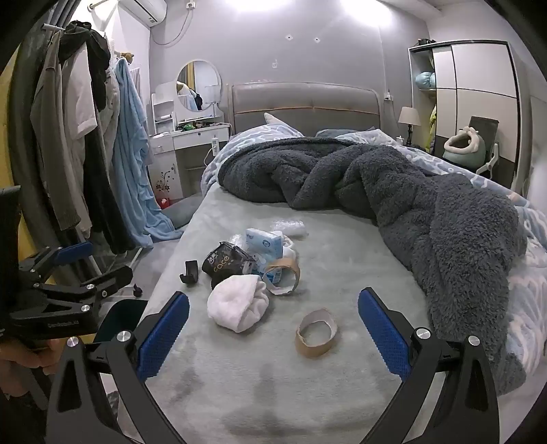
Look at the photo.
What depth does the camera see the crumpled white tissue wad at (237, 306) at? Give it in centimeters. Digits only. 21.5
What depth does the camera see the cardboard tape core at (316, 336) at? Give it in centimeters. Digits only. 20.8
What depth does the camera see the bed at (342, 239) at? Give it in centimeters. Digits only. 39.0
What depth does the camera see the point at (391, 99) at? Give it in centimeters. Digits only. 175.5
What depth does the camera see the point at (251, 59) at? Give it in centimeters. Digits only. 150.4
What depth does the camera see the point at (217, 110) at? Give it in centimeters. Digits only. 165.4
